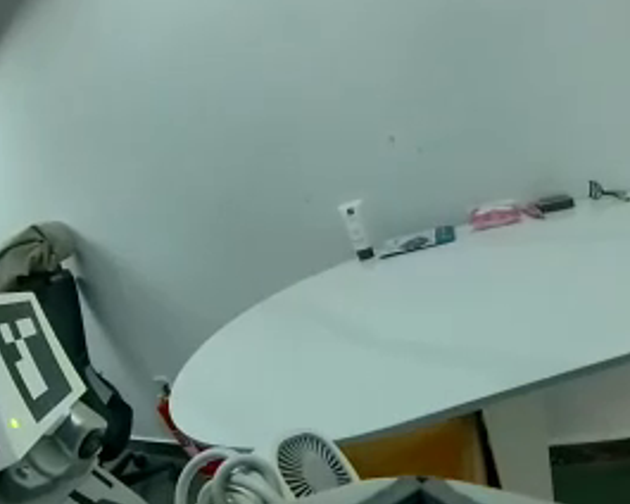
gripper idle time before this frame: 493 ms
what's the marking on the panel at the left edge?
black and white square marker pattern
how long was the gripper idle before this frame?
493 ms
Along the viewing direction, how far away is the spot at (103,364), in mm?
1642 millimeters
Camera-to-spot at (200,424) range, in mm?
309 millimeters
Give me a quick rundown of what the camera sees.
A white table with a rounded end sits against a plain pale wall, with a few small items lined up along its back edge, including a white tube with a dark cap and a pink packet. A small white fan and a thick pale hose or cable are in front of the table. On the left there's a black and white marker panel on some equipment, with a dark bag-like item and a brownish cloth behind it.
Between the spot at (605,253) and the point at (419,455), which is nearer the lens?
the spot at (605,253)
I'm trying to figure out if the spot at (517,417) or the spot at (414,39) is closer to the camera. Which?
the spot at (517,417)
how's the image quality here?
It's a bit soft and low-res, with a cool greenish tint and fairly even light.
